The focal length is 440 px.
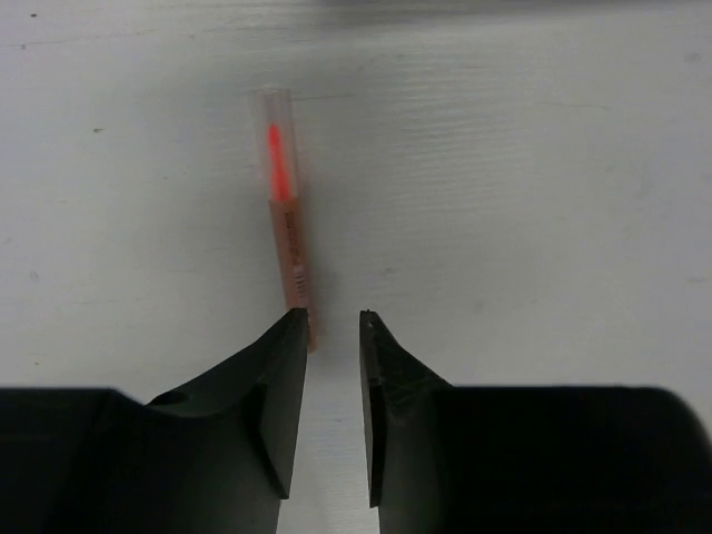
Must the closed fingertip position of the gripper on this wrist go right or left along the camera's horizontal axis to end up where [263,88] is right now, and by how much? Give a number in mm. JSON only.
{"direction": "left", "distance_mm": 24}

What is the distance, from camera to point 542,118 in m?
0.161

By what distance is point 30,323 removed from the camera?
200 mm

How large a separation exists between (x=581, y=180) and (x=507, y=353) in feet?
0.298

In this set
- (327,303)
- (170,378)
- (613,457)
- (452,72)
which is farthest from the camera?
(170,378)

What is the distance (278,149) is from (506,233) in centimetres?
10.0

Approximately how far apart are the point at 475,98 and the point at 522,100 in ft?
0.057

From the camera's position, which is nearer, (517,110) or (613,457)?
(613,457)

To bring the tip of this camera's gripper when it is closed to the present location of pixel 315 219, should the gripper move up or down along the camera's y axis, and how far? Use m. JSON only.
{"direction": "up", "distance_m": 0.038}

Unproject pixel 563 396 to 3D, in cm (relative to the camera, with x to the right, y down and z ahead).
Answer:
(1.7, 1.0, 3.4)

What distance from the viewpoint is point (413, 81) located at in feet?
0.504

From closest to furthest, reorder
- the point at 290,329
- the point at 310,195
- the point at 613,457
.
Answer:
1. the point at 613,457
2. the point at 290,329
3. the point at 310,195

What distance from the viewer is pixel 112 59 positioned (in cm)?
14.6

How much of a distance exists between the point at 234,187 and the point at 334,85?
0.054 metres

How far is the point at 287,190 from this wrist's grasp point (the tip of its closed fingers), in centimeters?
5.3

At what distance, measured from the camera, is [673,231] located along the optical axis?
188 millimetres

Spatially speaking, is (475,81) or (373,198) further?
(373,198)

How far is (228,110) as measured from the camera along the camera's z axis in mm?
156

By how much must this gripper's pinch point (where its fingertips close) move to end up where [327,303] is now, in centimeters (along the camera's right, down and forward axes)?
(-0.4, -0.2, 5.1)

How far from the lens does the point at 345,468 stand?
0.862 ft

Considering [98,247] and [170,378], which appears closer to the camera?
[98,247]

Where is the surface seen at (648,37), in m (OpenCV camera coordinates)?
(0.104, -0.081, 0.149)

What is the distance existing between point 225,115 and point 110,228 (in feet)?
0.226

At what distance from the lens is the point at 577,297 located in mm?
204

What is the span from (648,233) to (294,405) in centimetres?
16.7

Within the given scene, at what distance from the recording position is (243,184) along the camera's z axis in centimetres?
17.0

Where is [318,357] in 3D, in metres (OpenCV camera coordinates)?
(-0.014, 0.043, 0.217)
